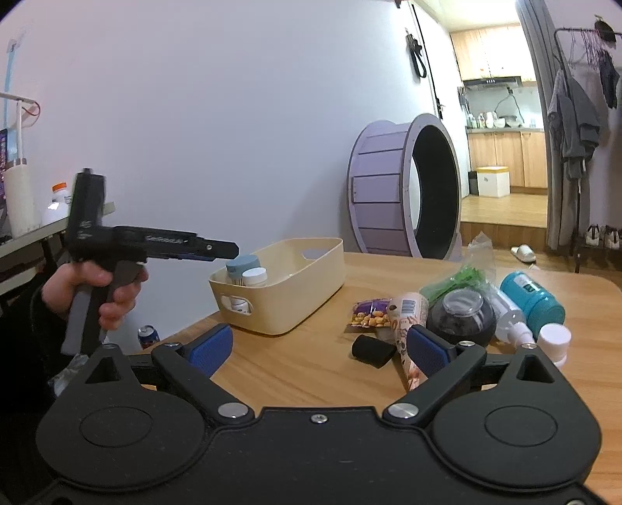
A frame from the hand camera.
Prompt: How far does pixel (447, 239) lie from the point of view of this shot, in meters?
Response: 1.595 m.

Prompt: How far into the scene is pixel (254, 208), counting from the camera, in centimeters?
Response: 106.2 cm.

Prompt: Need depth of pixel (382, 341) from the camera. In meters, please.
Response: 0.285 m.

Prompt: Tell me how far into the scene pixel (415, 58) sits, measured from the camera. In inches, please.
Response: 73.5 in.

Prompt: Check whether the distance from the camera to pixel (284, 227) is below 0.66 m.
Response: No.

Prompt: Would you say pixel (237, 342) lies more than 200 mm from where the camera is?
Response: Yes.

